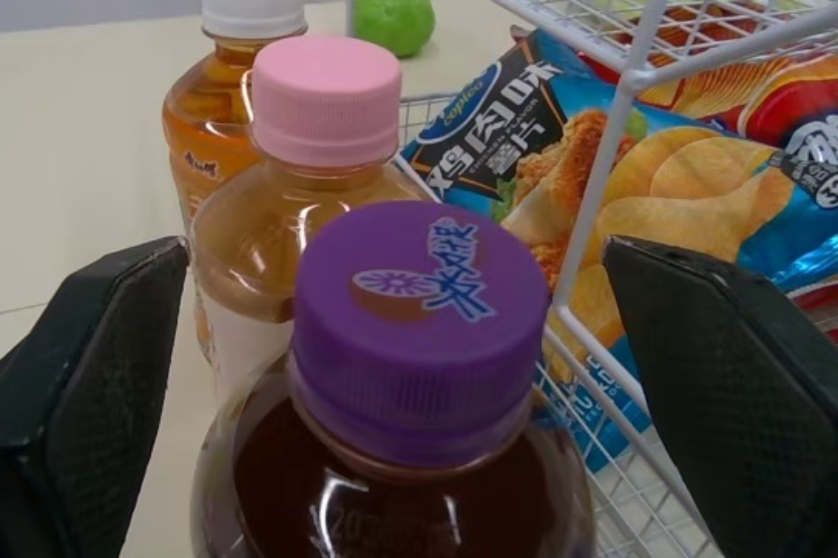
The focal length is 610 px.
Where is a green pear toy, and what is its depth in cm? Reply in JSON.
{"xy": [394, 11], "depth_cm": 50.2}
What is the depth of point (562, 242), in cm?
21.1
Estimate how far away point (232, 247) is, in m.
0.13
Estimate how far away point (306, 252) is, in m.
0.07
